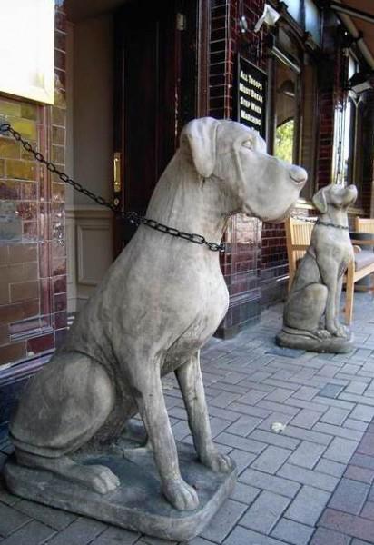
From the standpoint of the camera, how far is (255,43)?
523 centimetres

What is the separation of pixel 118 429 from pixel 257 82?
420 centimetres

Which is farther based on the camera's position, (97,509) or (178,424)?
(178,424)

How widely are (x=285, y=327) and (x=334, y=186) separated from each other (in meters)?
1.41

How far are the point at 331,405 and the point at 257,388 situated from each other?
1.84ft

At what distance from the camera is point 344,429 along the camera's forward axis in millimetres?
2998

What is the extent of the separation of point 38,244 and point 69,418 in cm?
143

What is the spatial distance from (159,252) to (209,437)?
896 mm

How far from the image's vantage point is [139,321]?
184cm

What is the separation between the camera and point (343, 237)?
14.8 ft

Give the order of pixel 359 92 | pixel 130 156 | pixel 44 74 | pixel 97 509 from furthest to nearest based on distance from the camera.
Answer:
pixel 359 92, pixel 130 156, pixel 44 74, pixel 97 509

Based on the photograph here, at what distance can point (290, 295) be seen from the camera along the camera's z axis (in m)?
4.77

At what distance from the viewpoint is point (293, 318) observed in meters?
4.74

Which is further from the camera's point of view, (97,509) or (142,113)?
(142,113)

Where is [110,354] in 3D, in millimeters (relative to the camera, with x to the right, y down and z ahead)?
(-300, 322, 1958)

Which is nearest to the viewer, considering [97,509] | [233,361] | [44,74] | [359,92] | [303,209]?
[97,509]

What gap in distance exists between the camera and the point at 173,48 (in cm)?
467

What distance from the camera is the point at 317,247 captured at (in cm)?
454

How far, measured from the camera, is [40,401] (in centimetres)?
209

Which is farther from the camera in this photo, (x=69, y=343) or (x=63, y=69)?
(x=63, y=69)

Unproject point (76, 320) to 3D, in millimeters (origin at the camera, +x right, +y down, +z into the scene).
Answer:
(-458, 198, 2078)

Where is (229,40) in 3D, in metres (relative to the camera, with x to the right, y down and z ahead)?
(0.39, -2.16, 4.66)

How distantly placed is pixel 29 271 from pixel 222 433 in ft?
4.99
